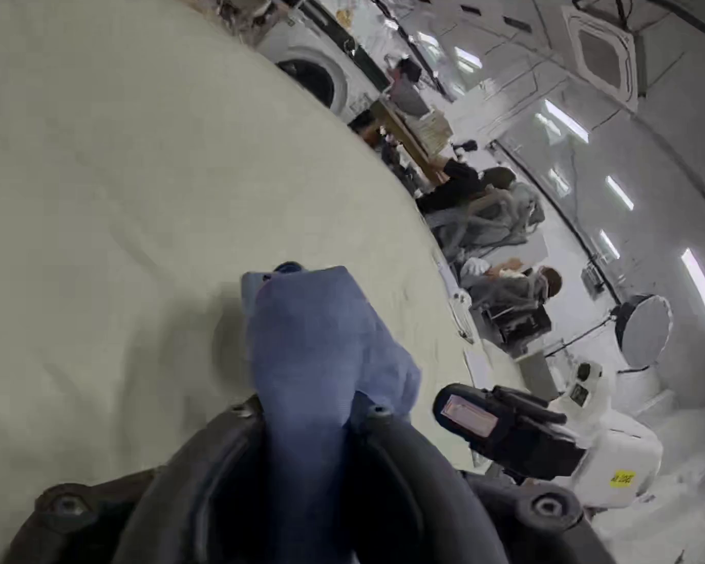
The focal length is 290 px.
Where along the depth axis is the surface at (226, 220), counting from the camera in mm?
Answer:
169
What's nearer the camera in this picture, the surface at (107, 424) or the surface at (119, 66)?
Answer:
surface at (107, 424)
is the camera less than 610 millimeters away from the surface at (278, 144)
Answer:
Yes.
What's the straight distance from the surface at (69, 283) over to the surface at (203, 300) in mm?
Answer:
65
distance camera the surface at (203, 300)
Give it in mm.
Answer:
130
